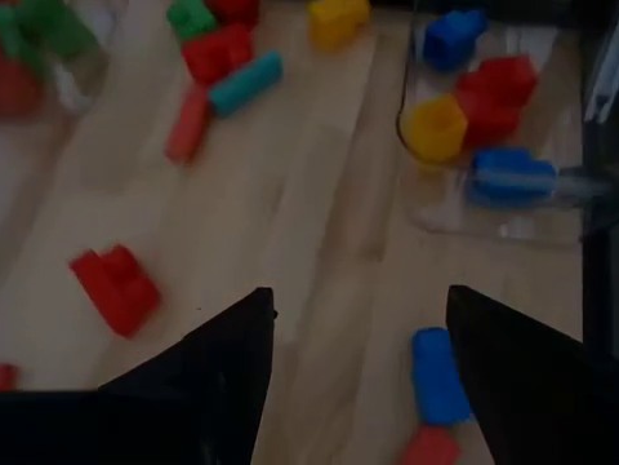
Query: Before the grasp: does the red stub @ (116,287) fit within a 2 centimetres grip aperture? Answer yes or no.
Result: no
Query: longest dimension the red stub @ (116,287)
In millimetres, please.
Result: My estimate is 65 millimetres.
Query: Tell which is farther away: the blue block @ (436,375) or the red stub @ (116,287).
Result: The more distant is the red stub.
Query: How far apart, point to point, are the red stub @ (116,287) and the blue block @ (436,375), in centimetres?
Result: Just about 22.9 centimetres.
